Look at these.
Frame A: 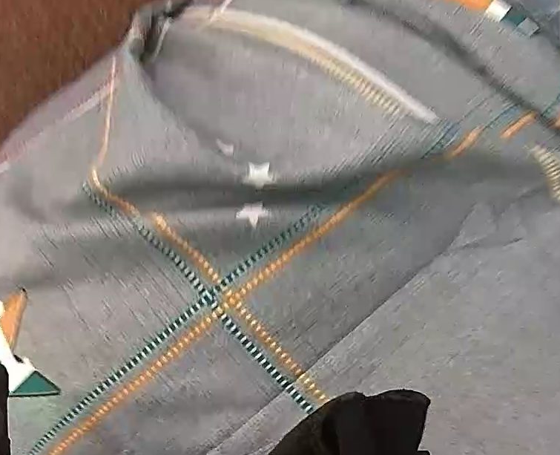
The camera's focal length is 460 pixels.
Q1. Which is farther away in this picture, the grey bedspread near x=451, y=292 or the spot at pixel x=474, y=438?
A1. the grey bedspread near x=451, y=292

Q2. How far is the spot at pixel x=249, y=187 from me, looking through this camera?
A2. 0.233 m

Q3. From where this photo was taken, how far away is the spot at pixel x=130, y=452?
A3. 0.224 m

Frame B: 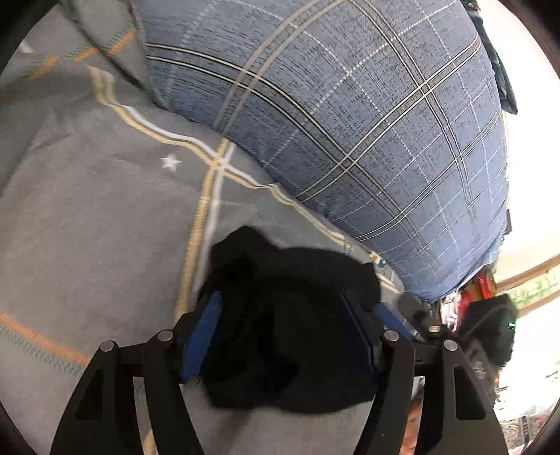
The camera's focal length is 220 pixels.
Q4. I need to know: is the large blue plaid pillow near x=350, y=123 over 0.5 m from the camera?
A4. no

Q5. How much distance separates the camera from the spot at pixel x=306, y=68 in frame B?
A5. 0.163 m

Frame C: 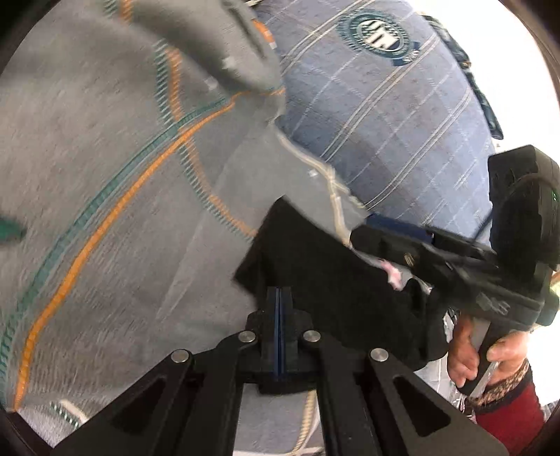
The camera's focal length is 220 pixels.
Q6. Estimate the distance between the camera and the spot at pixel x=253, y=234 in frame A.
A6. 0.239 m

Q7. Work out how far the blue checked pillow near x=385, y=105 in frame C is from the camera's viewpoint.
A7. 0.310 m

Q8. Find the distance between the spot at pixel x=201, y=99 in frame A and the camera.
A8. 0.258 m

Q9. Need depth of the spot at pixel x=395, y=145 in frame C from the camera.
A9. 0.351 m

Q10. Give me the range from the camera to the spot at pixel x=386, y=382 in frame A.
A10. 0.221 m

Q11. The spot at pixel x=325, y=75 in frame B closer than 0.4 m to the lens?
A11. yes

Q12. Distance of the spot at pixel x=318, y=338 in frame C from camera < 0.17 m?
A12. yes

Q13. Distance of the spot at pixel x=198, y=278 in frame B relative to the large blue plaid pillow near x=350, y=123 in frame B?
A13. 0.219 m

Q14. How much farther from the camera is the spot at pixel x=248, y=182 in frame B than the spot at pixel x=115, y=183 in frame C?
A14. 0.155 m

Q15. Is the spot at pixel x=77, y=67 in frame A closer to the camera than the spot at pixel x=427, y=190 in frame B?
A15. no

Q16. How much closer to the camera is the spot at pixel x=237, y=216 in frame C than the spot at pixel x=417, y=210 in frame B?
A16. 0.134 m

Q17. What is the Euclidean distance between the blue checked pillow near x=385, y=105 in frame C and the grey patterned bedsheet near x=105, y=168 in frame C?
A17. 0.421 m

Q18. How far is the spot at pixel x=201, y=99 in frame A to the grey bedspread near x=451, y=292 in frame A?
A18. 0.181 m

